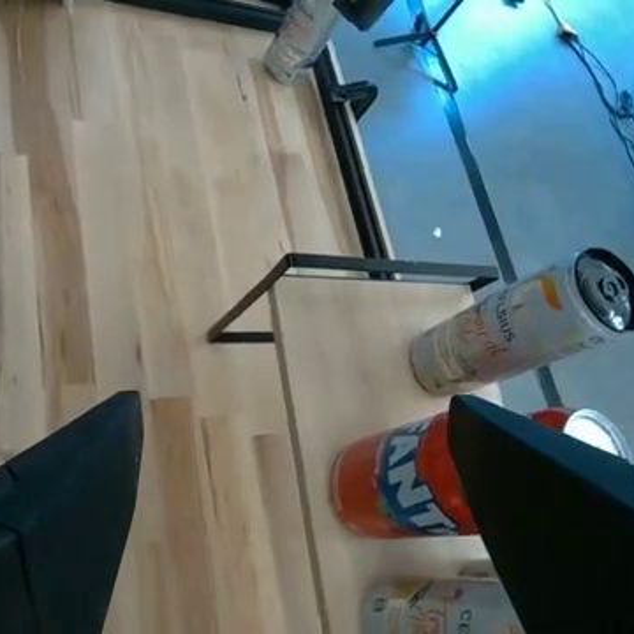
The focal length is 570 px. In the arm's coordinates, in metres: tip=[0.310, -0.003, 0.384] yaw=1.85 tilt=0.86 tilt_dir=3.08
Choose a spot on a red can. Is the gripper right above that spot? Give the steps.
Red can: at (395, 481)
Where the gripper would land: (87, 540)
Error right in the picture ≈ 0.140 m
Error up in the picture ≈ 0.021 m
Picture right, in the arm's axes = (cos(yaw), sin(yaw)) = (cos(1.85), sin(1.85)) = (-0.276, 0.961)
Picture up, in the arm's axes = (-sin(yaw), cos(yaw)) = (-0.961, -0.276)
Move = error right × picture right + error up × picture up = 0.140 × (-0.276, 0.961) + 0.021 × (-0.961, -0.276) = (-0.059, 0.129) m
Target = tip + move = (0.310, -0.003) + (-0.059, 0.129) = (0.251, 0.126) m
Distance to move = √((-0.059)² + 0.129²) = 0.142 m
Lined up (within 0.02 m)? 0.142 ≥ 0.02, so no
